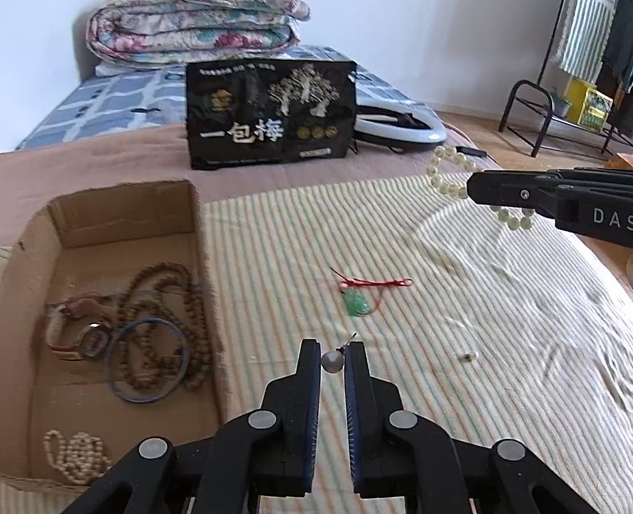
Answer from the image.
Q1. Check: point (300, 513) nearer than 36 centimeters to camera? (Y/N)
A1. Y.

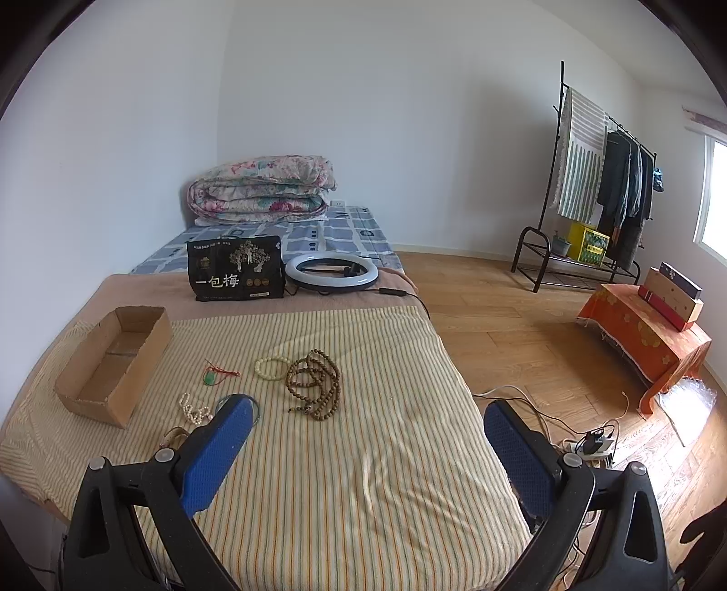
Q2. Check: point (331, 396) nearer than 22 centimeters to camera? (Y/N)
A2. N.

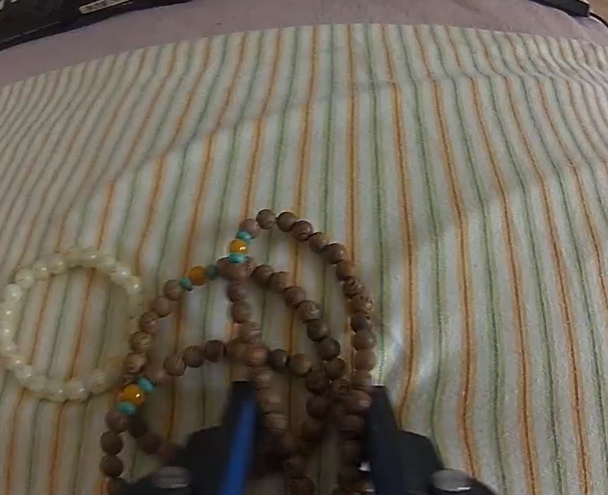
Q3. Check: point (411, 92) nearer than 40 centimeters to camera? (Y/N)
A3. Y.

